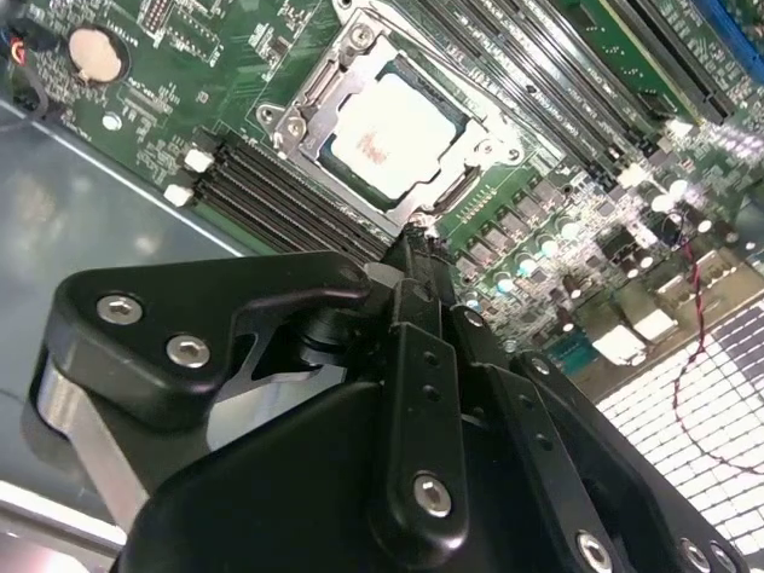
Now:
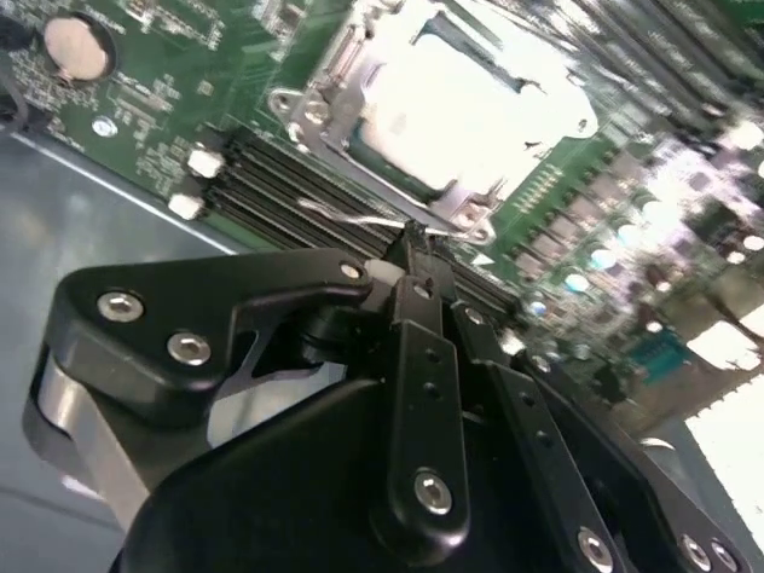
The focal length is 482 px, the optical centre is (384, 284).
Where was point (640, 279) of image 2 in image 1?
[559, 287]
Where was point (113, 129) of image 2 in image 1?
[119, 124]
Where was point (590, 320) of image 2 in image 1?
[518, 319]
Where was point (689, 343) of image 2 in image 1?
[595, 343]
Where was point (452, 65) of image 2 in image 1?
[409, 99]
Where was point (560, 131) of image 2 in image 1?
[494, 158]
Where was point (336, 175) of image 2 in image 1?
[309, 180]
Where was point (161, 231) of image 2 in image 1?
[154, 215]
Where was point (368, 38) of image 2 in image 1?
[342, 71]
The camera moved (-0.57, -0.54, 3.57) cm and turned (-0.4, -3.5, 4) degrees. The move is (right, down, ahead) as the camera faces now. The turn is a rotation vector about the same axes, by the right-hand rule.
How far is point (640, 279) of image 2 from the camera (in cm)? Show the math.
Match in image 1: (559, 287)
Lens distortion: small
Without the rotation = (559, 287) rotated by (0.4, 3.5, -4) degrees = (593, 270)
Parallax in x = 593 - 640 = -47 px
Pixels from centre = 593 - 384 = 209 px
Depth = (focal length * move right - pixels from centre * move ahead) / parallax = (482 * (-0.57) - 209 * 3.57) / (-47) = (-274.74 - 746.13) / (-47) = -1020.87 / (-47) = 21.7 cm
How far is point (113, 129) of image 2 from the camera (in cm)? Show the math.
Match in image 1: (119, 124)
Lens distortion: small
Without the rotation = (119, 124) rotated by (0.4, 3.5, -4) degrees = (145, 143)
Parallax in x = 145 - 113 = 32 px
Pixels from centre = 145 - 384 = -239 px
Depth = (focal length * move right - pixels from centre * move ahead) / parallax = (482 * (-0.57) - (-239) * 3.57) / 32 = (-274.74 - (-853.23)) / 32 = 578.49 / 32 = 18.1 cm
